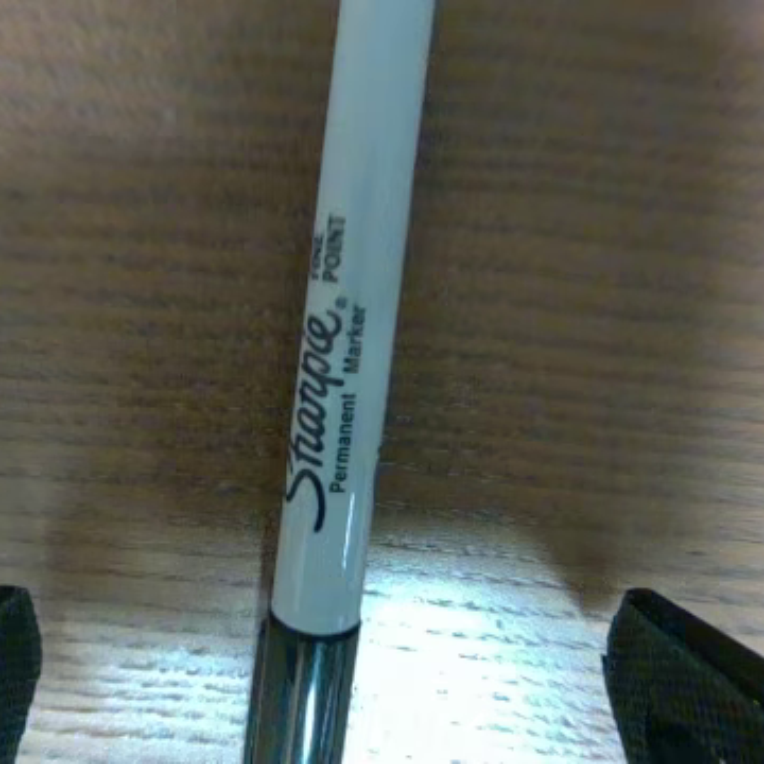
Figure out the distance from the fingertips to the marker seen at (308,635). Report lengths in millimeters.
4mm
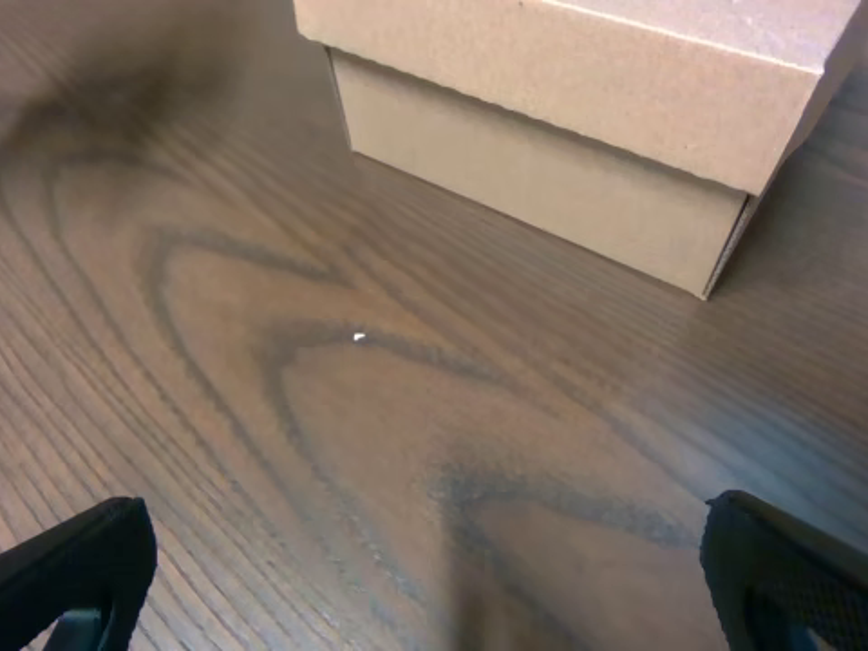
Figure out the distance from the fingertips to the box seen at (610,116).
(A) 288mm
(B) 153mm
B
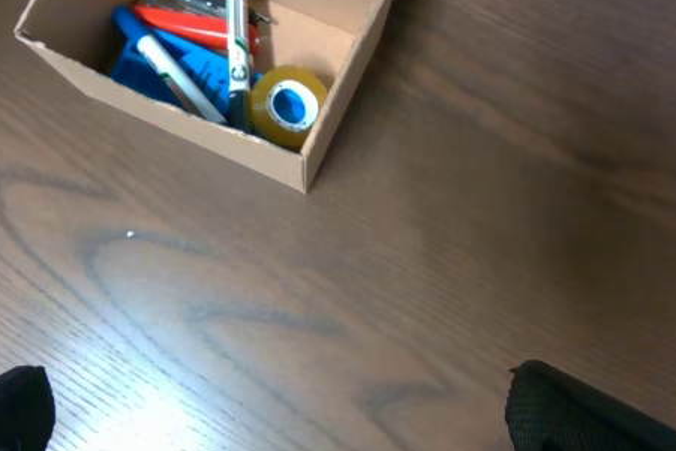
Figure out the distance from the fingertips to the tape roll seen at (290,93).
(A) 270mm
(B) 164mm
A
